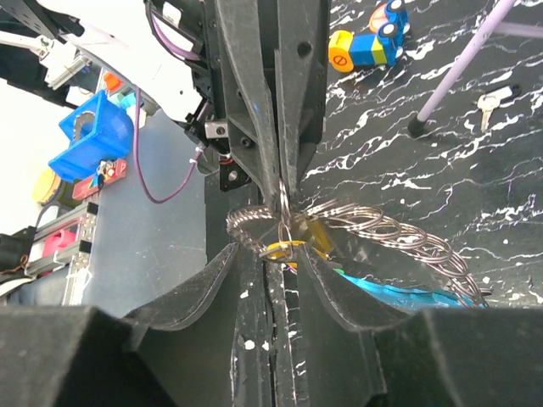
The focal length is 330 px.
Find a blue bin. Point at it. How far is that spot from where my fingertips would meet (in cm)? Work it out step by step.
Where the fingertips would meet: pixel (268, 251), depth ≈ 14.9 cm
Blue bin: pixel (106, 140), depth ≈ 84.2 cm
Ahead = object depth - fingertip depth = 84.2 - 14.9 = 69.3 cm
Right of the fingertips ≈ -42.0 cm
Down from the fingertips ≈ -18.9 cm
Straight-line distance = sqrt(ahead^2 + right^2 + down^2) = sqrt(69.3^2 + (-42.0)^2 + (-18.9)^2) = 83.2 cm
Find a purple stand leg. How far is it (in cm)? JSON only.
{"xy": [416, 127], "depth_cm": 46.4}
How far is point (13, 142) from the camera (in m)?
2.160
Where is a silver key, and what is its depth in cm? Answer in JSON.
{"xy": [487, 103], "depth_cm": 43.5}
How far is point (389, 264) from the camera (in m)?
0.430
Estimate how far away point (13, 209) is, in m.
2.150
